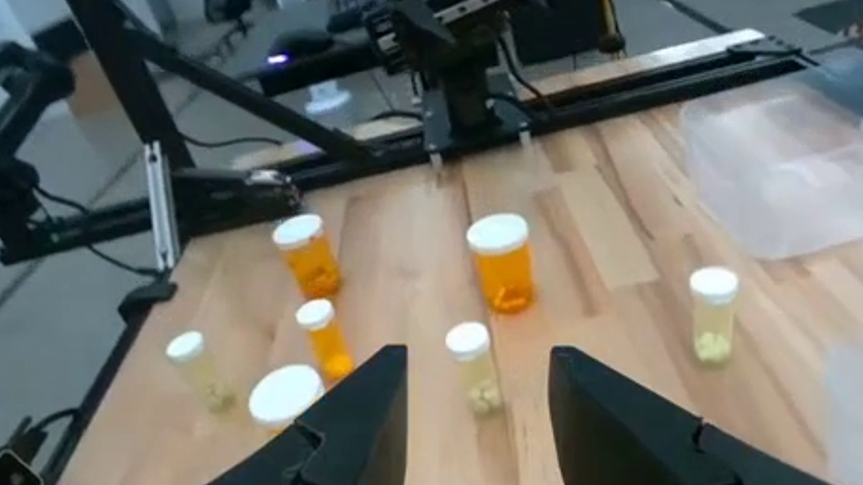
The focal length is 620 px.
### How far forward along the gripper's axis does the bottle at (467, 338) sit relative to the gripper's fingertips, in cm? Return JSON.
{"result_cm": 23.8}

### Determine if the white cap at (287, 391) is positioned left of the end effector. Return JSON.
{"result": true}

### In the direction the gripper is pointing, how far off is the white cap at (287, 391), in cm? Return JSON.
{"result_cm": 22.0}

